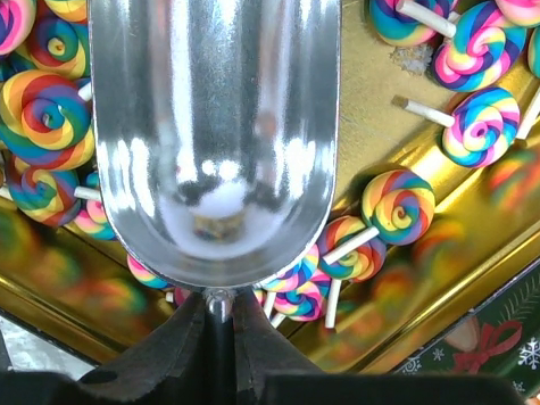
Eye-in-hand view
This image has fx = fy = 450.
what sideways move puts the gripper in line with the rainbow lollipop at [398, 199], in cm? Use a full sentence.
Centering the tool tip on the rainbow lollipop at [398, 199] calls for a sideways translation of 5.9 centimetres to the right.
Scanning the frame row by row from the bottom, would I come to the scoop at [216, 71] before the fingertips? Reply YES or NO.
NO.
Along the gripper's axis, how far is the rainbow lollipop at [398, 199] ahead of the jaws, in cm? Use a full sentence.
The remaining forward travel before the fingers are even with the rainbow lollipop at [398, 199] is 2.7 centimetres.
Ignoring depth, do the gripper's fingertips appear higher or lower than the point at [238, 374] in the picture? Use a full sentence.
The gripper's fingertips are higher in the picture.
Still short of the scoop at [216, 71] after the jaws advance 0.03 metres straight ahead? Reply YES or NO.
NO
